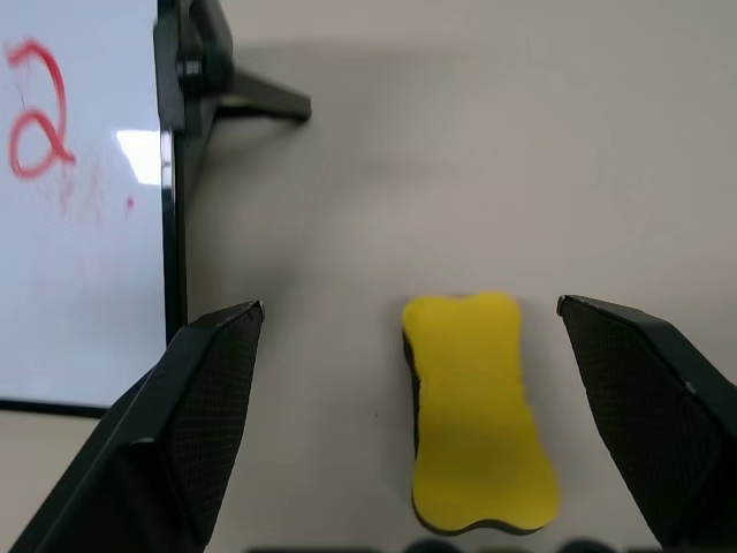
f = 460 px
[request] Please tell me the depth of the spot at pixel (x=647, y=438) as seen from the camera. (Unit: cm) Tell me briefly.
[reply] The depth of the spot at pixel (x=647, y=438) is 7.2cm.
[request] Please tell me the depth of the eraser seen at (x=479, y=410) as seen from the camera. (Unit: cm) Tell me briefly.
[reply] The depth of the eraser seen at (x=479, y=410) is 14.3cm.
[request] Please tell me the depth of the spot at pixel (x=621, y=446) as seen from the camera. (Unit: cm) Tell me briefly.
[reply] The depth of the spot at pixel (x=621, y=446) is 7.9cm.
[request] Please tell me the depth of the spot at pixel (x=108, y=365) as seen from the camera. (Unit: cm) Tell me briefly.
[reply] The depth of the spot at pixel (x=108, y=365) is 15.4cm.
